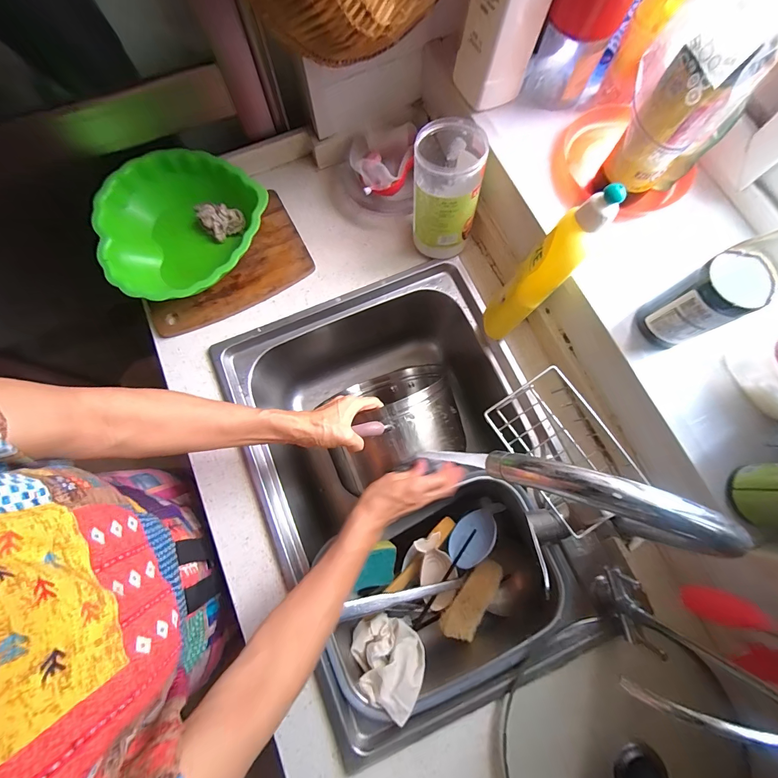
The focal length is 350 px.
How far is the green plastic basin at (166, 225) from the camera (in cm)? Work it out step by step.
Opposite edges: (90, 221), (261, 221)
True size ≈ 28.4 cm
Apparent size = 261 - 90 = 171 px
Depth = focal length * true size / apparent size = 350 * 28.4 / 171 = 58.1 cm
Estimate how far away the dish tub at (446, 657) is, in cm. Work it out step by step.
Opposite edges: (333, 677), (543, 544)
True size ≈ 38.6 cm
Apparent size = sqrt((543 - 333)^2 + (677 - 544)^2) = 249 px
Depth = focal length * true size / apparent size = 350 * 38.6 / 249 = 54.3 cm
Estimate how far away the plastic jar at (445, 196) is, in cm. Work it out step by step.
Opposite edges: (453, 117), (447, 258)
True size ≈ 22.2 cm
Apparent size = sqrt((453 - 447)^2 + (258 - 117)^2) = 141 px
Depth = focal length * true size / apparent size = 350 * 22.2 / 141 = 55.1 cm
